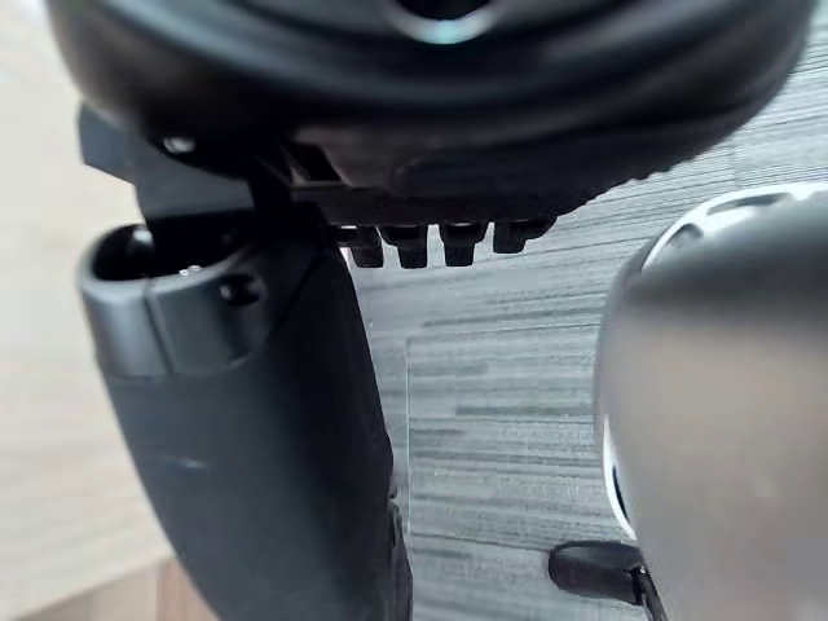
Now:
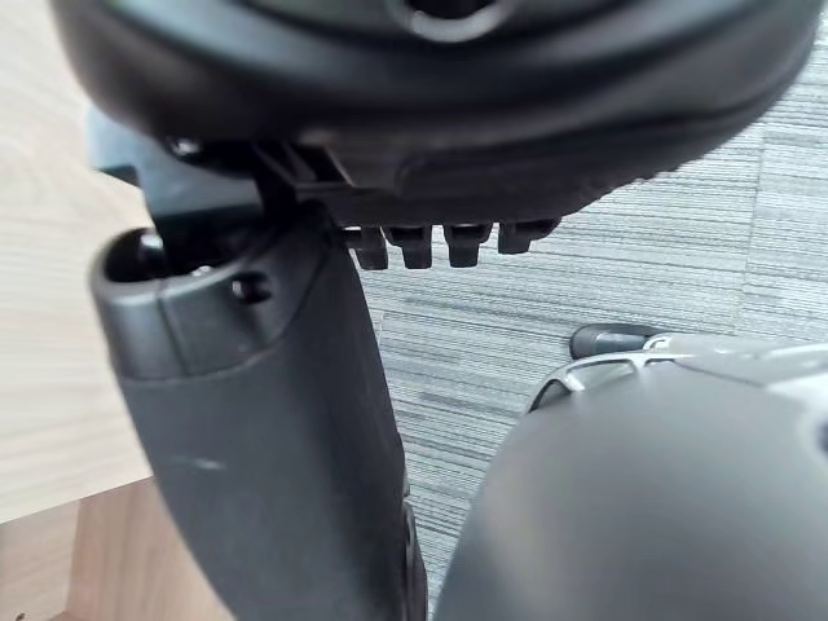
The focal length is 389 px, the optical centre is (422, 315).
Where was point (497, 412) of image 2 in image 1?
[532, 411]
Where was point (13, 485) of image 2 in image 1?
[96, 523]
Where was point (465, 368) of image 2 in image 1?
[492, 375]
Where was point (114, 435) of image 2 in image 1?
hidden
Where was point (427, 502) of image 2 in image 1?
[484, 518]
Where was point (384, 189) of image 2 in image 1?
on the gripper
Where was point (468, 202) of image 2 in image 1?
on the gripper
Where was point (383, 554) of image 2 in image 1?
on the gripper
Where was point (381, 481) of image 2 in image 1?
on the gripper
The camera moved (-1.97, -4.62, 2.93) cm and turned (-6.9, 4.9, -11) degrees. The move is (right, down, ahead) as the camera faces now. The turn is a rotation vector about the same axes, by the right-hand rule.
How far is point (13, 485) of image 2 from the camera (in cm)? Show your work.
In image 1: (96, 523)
Lens distortion: too large to triangulate
Depth ≈ 26.5 cm
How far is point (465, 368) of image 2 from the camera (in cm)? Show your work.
In image 1: (492, 375)
Lens distortion: small
Without the rotation = (492, 375) rotated by (6.9, -4.9, 11) degrees = (450, 336)
Disparity in y = 336 - 368 = -32 px
Pixels from centre = 336 - 315 = 21 px
Depth = (focal length · move down - pixels from centre · move ahead) / disparity = (389 · (-4.62) - 21 · 2.93) / (-32) = (-1797.18 - 61.53) / (-32) = -1858.71 / (-32) = 58.1 cm
